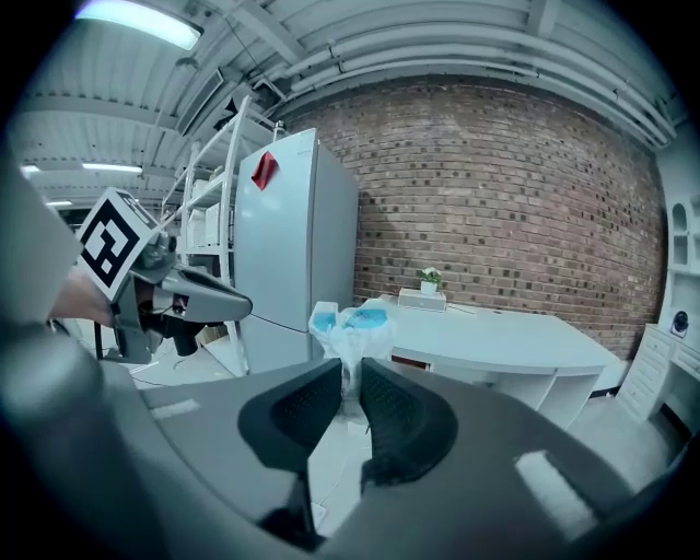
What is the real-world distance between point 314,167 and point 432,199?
0.74 m

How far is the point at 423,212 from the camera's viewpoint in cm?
95.2

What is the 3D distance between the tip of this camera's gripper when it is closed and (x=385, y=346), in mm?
37

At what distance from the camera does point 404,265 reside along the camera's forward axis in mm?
1044

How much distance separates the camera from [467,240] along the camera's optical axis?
86.8 cm

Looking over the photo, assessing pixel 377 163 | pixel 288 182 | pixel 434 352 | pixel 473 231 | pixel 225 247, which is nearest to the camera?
pixel 434 352

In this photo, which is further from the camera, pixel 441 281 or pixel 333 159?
pixel 441 281

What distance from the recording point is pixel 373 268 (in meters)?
1.13

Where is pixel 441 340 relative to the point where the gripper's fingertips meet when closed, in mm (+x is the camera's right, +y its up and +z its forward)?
(314, -164, 411)

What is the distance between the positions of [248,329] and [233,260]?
0.40 metres

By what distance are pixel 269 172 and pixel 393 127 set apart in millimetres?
960

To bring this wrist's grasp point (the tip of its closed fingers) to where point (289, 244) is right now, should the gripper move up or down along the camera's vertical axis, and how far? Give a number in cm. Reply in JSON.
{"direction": "up", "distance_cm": 18.7}

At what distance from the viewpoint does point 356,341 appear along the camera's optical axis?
0.377ft

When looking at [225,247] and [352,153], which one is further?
[352,153]

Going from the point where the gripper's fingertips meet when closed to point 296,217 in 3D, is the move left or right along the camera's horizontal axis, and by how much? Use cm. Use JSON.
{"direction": "left", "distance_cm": 20.8}

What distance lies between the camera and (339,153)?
1.12 metres

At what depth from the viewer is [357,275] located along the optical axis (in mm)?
1185

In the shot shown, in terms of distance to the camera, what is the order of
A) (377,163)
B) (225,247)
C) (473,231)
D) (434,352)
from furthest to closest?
(377,163) → (473,231) → (225,247) → (434,352)

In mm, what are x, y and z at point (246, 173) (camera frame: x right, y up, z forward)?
(-550, 543, 680)

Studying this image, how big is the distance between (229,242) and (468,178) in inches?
57.48

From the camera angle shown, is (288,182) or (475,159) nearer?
(288,182)

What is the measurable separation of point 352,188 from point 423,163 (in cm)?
50.3

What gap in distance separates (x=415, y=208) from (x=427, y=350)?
853mm

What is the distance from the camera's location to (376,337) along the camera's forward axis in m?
0.12

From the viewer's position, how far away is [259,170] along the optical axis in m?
0.61

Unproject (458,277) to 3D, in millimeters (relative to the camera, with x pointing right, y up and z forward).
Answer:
(647, 8, 915)

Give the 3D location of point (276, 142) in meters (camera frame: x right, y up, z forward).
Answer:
(-0.348, 0.614, 0.581)
